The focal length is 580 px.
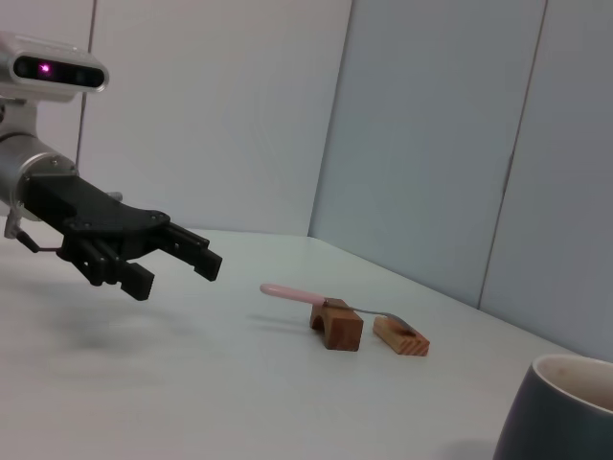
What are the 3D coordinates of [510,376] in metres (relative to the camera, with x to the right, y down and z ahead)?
(0.177, 0.130, 0.522)

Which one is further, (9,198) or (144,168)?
(144,168)

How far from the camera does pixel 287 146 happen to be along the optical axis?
38.60 inches

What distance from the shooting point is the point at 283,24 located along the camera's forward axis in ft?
3.017

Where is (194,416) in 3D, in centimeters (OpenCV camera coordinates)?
(-7.1, 11.1, 35.1)

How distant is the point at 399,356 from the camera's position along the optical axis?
0.521 metres

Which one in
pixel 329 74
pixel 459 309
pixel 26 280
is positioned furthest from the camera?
pixel 329 74

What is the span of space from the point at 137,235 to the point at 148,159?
47.4 centimetres

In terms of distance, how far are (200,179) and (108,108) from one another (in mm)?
171

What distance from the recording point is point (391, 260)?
875mm

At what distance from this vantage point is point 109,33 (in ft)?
2.633

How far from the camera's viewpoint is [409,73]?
2.796ft

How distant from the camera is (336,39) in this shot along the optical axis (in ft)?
3.190

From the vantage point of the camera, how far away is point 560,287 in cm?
65.1

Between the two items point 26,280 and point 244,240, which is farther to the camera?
point 244,240

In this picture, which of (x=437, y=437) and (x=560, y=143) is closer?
(x=437, y=437)

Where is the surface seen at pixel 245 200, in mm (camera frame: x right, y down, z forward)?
(-113, -51, 968)

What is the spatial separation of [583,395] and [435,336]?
0.275 meters

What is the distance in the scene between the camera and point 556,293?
65.5 centimetres

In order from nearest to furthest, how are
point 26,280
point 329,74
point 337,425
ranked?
point 337,425 < point 26,280 < point 329,74

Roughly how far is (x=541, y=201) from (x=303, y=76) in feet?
1.505

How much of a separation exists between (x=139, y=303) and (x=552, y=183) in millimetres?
464

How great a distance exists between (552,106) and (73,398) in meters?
0.573
